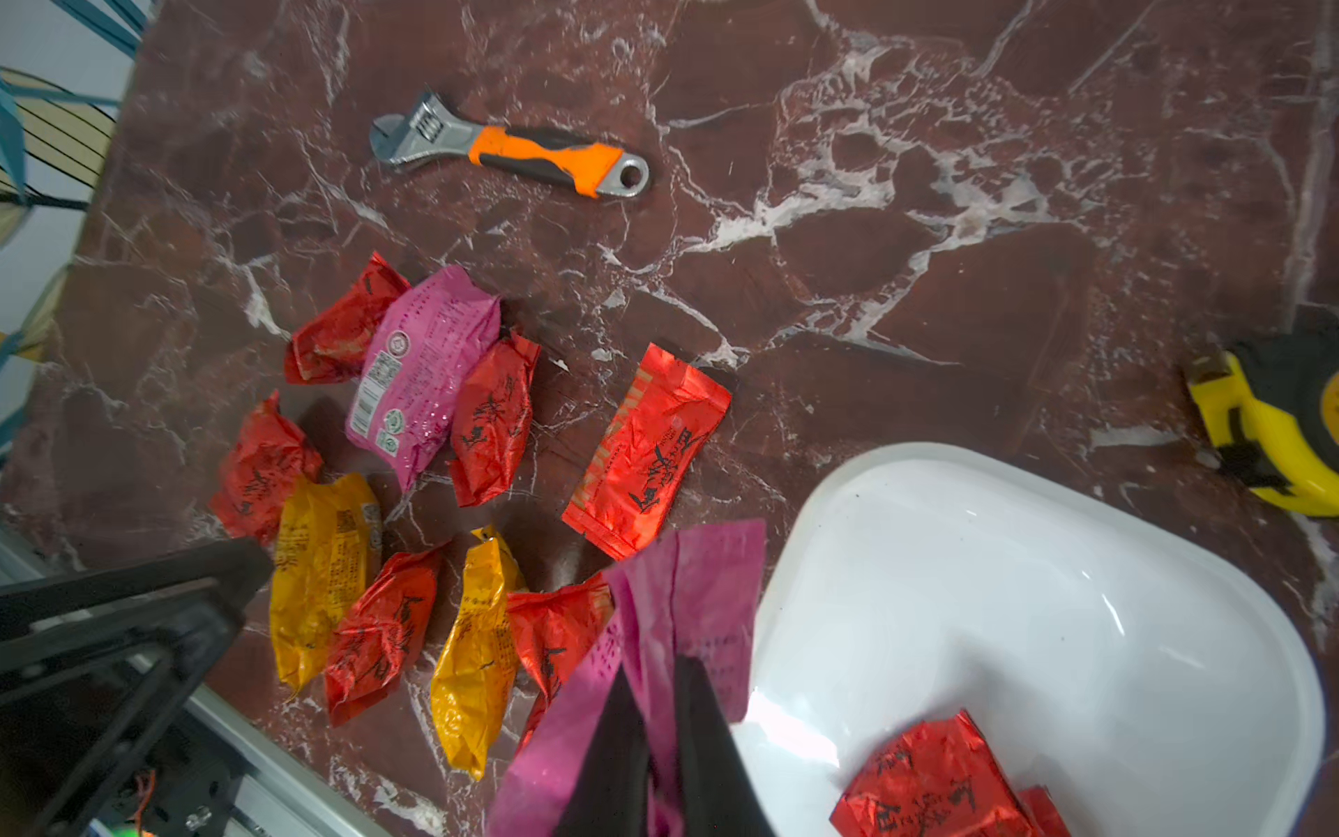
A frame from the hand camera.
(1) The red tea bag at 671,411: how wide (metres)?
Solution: around 0.048 m
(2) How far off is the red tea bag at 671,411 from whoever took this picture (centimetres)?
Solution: around 25.7 cm
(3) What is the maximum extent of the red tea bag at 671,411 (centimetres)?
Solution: around 10.6 cm
